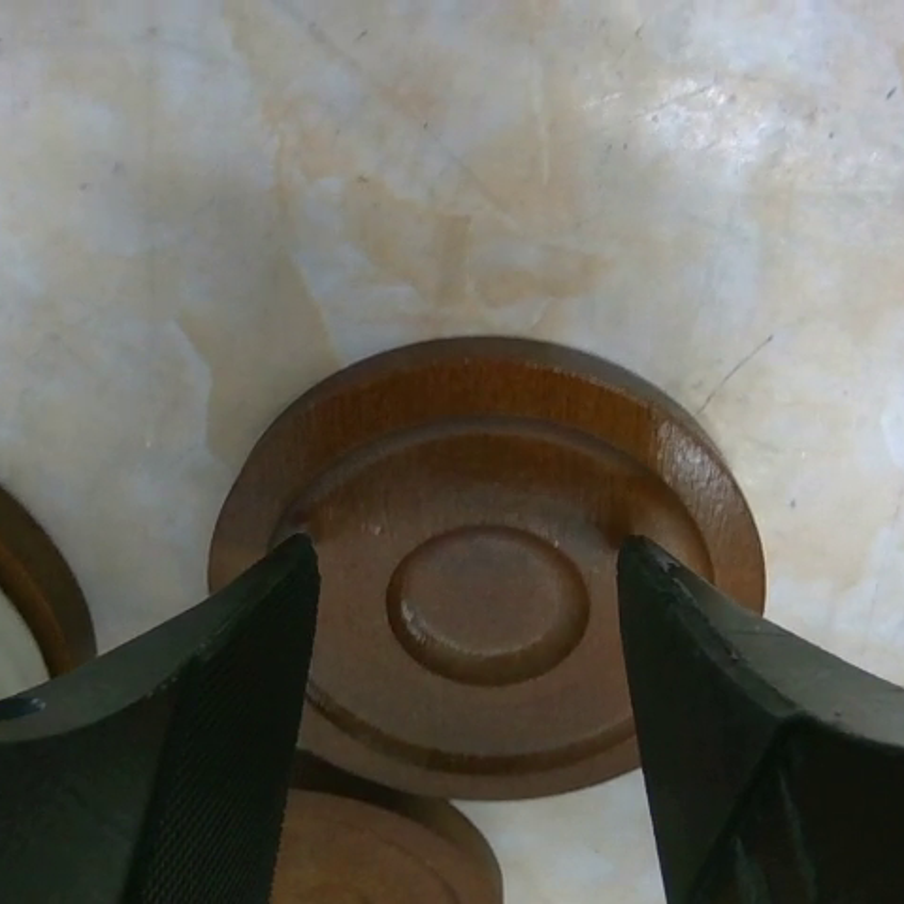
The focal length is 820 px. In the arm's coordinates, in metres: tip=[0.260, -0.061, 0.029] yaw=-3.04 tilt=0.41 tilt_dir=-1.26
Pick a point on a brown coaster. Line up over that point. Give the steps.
Brown coaster: at (473, 460)
Going straight down, the gripper lands at: (470, 536)
Error right in the picture ~ 0.001 m
Error up in the picture ~ 0.018 m
Picture right, in the arm's axes = (cos(yaw), sin(yaw)) = (cos(-3.04), sin(-3.04)) = (-0.995, -0.101)
Picture up, in the arm's axes = (-sin(yaw), cos(yaw)) = (0.101, -0.995)
Move = error right * picture right + error up * picture up = 0.001 * (-0.995, -0.101) + 0.018 * (0.101, -0.995) = (0.001, -0.018) m
Goal = tip + move = (0.260, -0.061) + (0.001, -0.018) = (0.261, -0.079) m
Length of the move = sqrt(0.001**2 + (-0.018)**2) = 0.018 m
Lined up before the move (within 0.02 m)? 0.018 < 0.02, so yes
